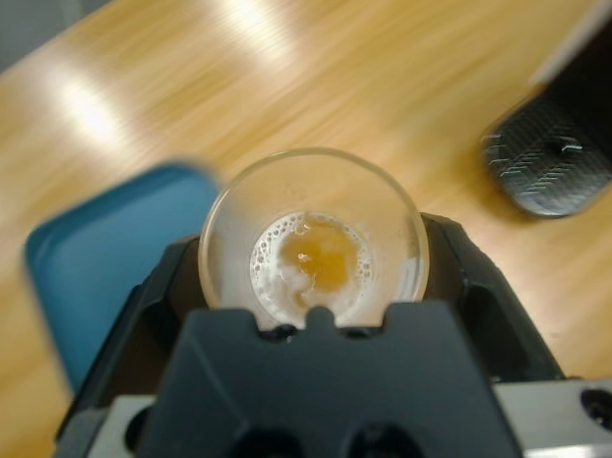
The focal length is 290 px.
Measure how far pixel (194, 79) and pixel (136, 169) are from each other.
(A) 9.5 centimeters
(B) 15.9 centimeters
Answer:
(A)
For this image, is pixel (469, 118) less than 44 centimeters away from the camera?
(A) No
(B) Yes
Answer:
(B)
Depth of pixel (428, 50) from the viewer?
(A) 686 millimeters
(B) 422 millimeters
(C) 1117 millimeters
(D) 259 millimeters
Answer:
(D)
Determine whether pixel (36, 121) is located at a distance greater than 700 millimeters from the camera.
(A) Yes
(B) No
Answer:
(B)
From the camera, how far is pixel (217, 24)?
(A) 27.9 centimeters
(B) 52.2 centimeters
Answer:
(A)
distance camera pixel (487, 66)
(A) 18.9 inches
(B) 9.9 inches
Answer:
(B)
